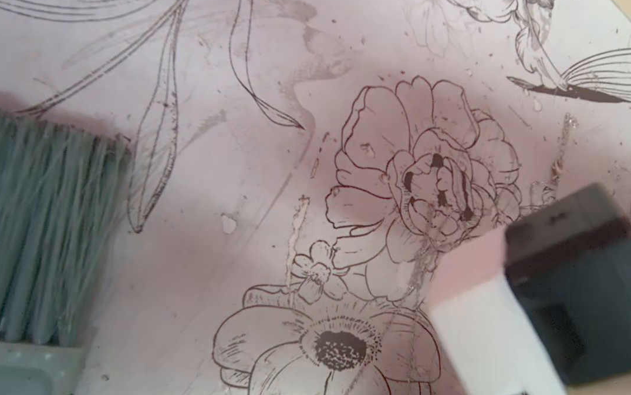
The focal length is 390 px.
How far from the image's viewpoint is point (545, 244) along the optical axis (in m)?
0.074

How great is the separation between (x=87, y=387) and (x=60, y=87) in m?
0.092

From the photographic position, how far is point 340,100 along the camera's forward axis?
0.571 feet

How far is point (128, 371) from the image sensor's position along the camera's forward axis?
139 millimetres

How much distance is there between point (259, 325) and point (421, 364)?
0.076 m

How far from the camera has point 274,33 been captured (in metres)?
0.169

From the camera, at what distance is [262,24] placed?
0.168 m

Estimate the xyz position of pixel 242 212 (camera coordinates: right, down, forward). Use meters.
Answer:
(-0.027, 0.006, 0.157)

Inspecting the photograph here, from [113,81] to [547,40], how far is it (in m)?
0.220

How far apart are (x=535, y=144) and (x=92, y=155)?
0.668 feet

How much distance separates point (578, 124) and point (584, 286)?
0.191 m

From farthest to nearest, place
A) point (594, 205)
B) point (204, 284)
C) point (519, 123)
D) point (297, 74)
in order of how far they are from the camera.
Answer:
1. point (519, 123)
2. point (297, 74)
3. point (204, 284)
4. point (594, 205)

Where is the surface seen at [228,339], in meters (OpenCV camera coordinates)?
(-0.032, 0.050, 0.149)

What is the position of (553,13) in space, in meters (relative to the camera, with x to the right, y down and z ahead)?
(0.140, -0.101, 0.222)

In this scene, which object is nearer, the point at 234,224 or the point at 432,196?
the point at 234,224

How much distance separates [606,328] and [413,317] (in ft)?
0.355

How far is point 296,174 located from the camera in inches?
6.47

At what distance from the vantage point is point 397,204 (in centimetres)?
17.7

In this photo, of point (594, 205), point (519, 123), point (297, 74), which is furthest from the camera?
point (519, 123)

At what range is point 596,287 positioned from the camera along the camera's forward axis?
0.068 meters

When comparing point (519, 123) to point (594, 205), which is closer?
point (594, 205)

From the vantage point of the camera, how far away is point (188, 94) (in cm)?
15.6

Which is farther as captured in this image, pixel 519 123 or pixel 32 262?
pixel 519 123
